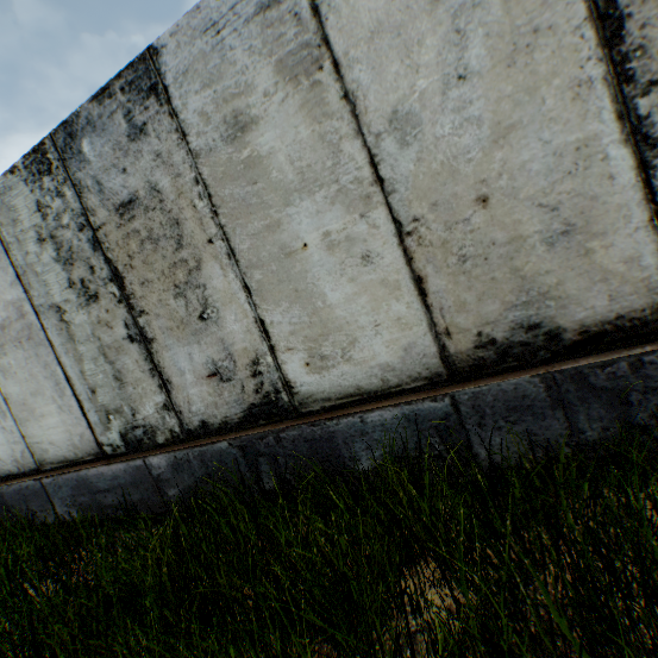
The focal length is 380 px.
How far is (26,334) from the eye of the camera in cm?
395

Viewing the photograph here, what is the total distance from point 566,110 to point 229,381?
2882 millimetres

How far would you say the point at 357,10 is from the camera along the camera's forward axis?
2.14m

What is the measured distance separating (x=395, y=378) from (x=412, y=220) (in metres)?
1.08

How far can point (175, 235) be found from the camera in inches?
117

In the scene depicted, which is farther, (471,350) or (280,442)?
(280,442)

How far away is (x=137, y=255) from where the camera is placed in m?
3.17

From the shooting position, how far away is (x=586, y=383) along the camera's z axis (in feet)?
7.44

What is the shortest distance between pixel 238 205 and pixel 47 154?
1.97 m

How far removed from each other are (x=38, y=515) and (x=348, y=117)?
18.9 ft

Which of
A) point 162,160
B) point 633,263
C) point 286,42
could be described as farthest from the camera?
point 162,160

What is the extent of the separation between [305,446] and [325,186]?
6.49 ft

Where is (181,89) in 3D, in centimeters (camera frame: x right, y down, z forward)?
(-106, -171, 263)

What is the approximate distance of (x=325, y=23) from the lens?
7.26 ft

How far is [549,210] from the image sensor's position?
2.12m

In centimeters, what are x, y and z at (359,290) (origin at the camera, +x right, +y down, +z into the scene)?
(21, -26, 260)

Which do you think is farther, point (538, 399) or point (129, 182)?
point (129, 182)

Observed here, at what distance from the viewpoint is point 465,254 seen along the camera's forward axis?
2318mm

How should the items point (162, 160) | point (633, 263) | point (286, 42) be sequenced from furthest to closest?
1. point (162, 160)
2. point (286, 42)
3. point (633, 263)

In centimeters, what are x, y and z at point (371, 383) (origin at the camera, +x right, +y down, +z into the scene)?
(31, 39, 277)

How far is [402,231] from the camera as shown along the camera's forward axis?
2402mm

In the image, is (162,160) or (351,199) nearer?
(351,199)

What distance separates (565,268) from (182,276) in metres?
2.68
